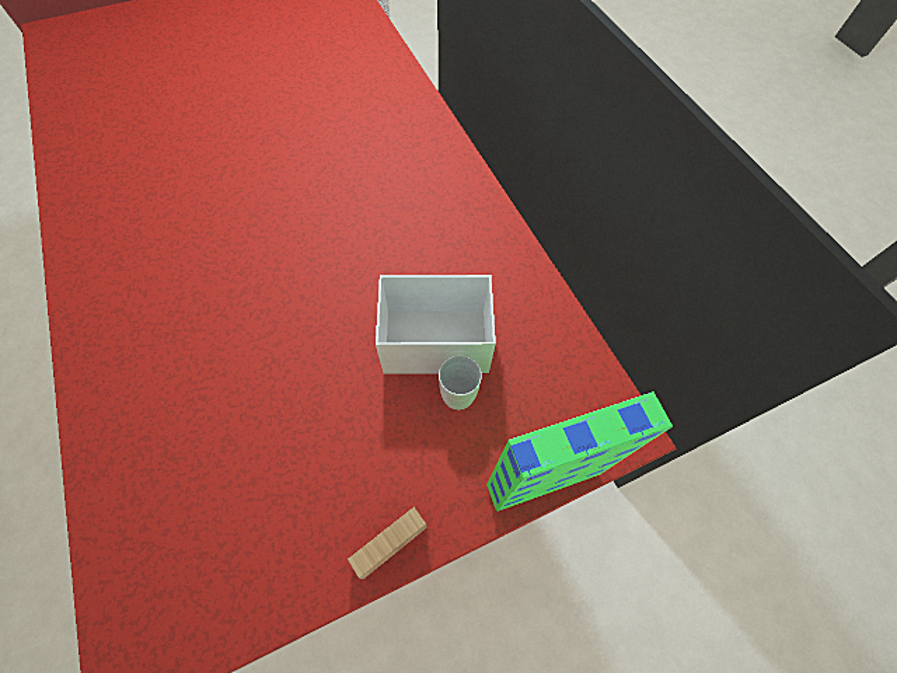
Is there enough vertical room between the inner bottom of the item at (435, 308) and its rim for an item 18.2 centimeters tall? No.
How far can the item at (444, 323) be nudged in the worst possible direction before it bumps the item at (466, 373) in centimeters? 0.6 centimeters.
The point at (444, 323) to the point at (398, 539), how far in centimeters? 32.1 centimeters.
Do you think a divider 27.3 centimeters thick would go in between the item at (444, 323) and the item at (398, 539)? No.
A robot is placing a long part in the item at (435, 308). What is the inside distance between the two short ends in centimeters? 15.1 centimeters.
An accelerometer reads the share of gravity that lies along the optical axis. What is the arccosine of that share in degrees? 27 degrees.
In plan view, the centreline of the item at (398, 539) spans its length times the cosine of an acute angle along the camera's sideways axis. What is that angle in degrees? 38 degrees.
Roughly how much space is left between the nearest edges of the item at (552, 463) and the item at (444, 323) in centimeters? 15.0 centimeters.
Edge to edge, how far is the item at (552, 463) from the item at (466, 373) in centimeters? 10.4 centimeters.
